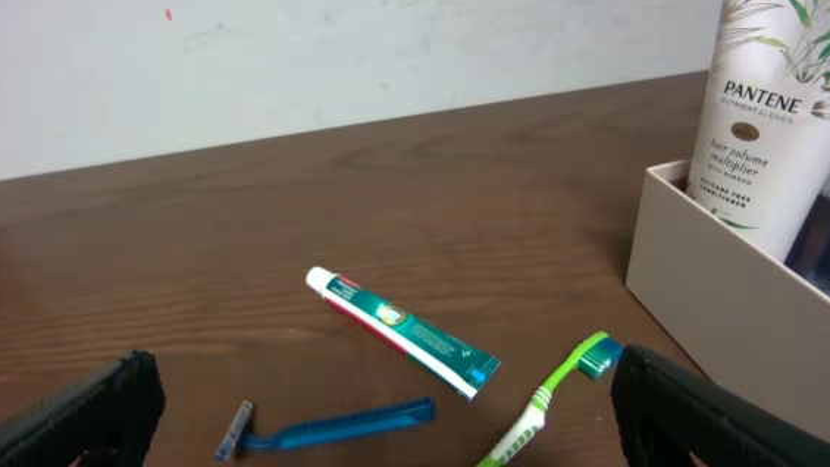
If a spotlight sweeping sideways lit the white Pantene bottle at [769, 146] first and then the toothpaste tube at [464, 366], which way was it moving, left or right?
left

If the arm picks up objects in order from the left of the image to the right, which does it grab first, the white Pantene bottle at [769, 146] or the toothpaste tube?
the toothpaste tube

